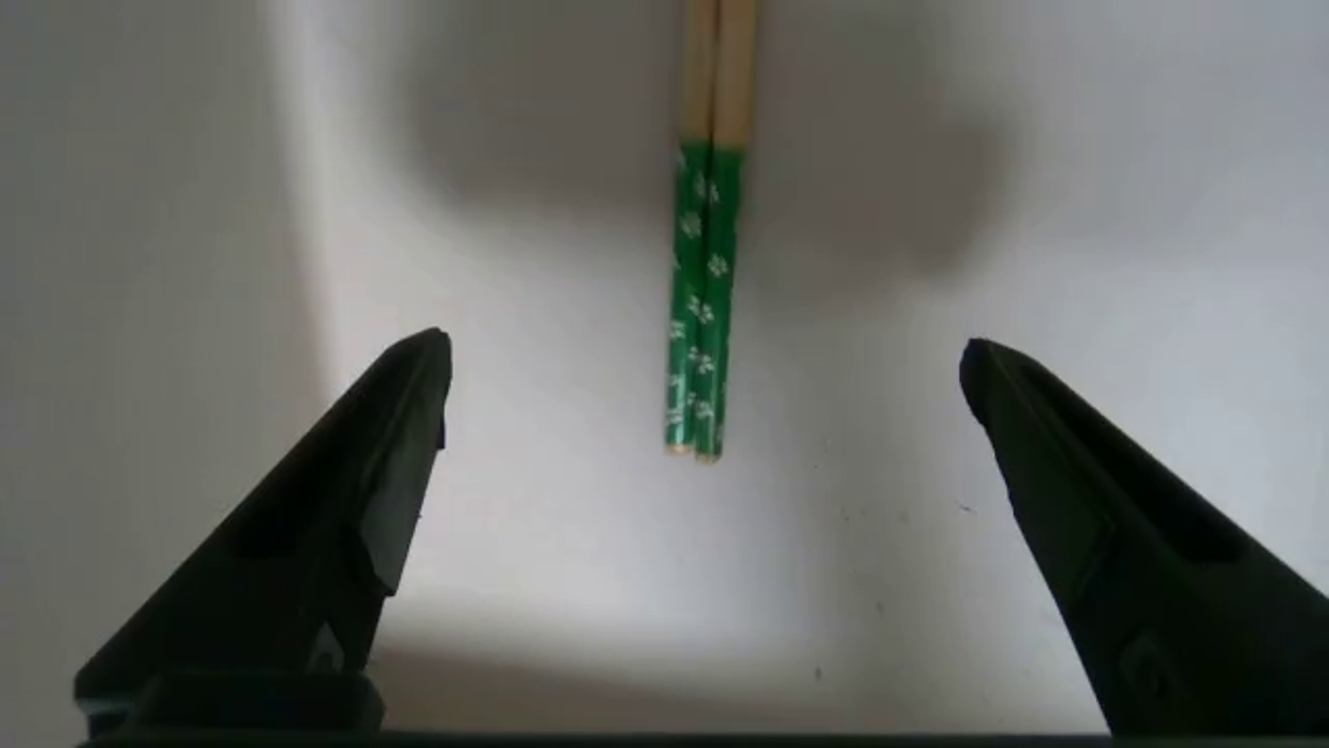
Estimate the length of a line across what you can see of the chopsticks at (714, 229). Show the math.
True span ≈ 1.4 cm
Edge pixels: (674, 227), (738, 231)
Span in pixels = sqrt((738 - 674)^2 + (231 - 227)^2) = 64 px
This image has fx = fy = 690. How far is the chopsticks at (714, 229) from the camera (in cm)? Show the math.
Distance = focal length * true span / span in pixels = 690 * 1.4 / 64 = 15.1 cm
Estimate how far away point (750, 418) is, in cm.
17.5
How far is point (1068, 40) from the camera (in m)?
0.128
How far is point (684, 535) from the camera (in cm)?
19.6
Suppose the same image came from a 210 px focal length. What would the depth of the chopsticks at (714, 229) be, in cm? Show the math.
Distance = focal length * true span / span in pixels = 210 * 1.4 / 64 = 4.6 cm
